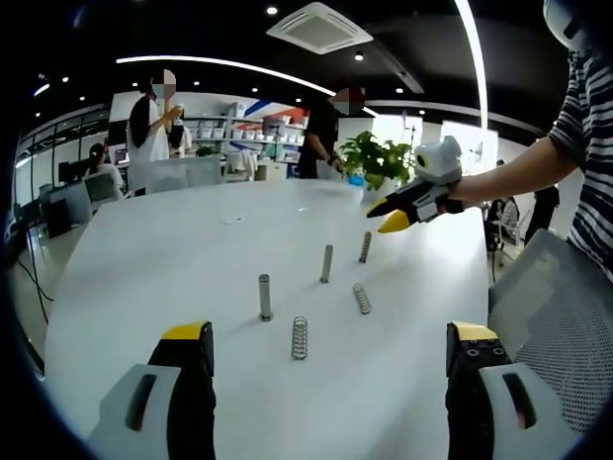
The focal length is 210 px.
1. Quick sanity check: the point at (320, 275) more than 56 centimetres out from the camera?
No.
2. Quick sanity check: the point at (342, 85) more than 260 centimetres out from the camera?
Yes.
3. Quick sanity check: the point at (292, 116) more than 1000 centimetres out from the camera?
No.
4. Quick sanity check: the point at (251, 224) more than 90 centimetres out from the camera?
No.
